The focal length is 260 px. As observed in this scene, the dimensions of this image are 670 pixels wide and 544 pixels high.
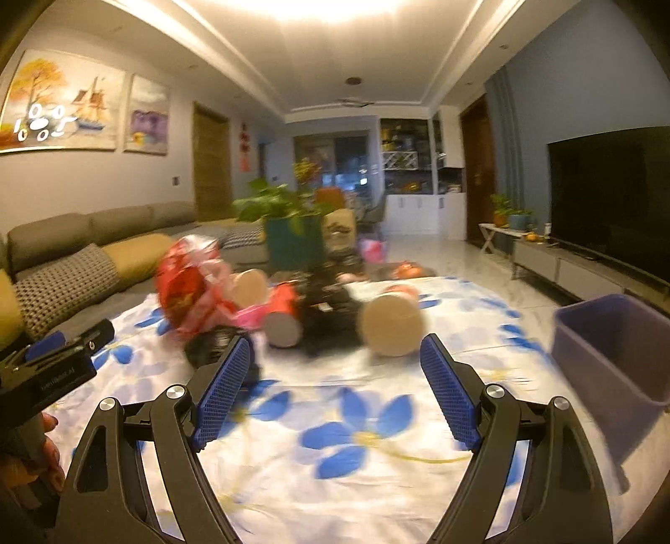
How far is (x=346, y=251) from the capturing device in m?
1.115

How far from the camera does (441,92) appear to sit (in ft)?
9.996

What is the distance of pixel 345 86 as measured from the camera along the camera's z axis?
10.717ft

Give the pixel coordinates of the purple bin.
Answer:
(616,347)

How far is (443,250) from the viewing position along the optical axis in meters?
3.291

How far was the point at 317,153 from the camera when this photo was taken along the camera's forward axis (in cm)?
469.7

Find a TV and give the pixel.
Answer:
(612, 197)

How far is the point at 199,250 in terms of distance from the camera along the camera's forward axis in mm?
298

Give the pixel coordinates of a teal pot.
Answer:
(293, 234)

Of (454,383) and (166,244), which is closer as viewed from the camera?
(454,383)

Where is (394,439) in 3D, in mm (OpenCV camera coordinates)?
(45, 122, 162)

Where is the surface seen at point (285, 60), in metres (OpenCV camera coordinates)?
(-0.607, -2.672, 2.357)

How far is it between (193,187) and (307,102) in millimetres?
2770

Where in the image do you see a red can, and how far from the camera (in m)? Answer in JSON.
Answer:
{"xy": [285, 314], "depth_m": 0.289}

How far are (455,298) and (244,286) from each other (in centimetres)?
33.7

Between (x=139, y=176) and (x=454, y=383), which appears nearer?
(x=454, y=383)

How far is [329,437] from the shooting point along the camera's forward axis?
0.176 m

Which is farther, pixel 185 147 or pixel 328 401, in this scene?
pixel 185 147

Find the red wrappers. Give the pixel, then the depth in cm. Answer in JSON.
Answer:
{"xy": [189, 293], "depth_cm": 24.6}

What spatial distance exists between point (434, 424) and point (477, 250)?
11.558 ft

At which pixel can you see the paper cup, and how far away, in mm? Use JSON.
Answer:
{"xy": [392, 322], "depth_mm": 246}

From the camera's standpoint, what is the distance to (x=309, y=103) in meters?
3.939

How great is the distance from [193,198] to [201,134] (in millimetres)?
852
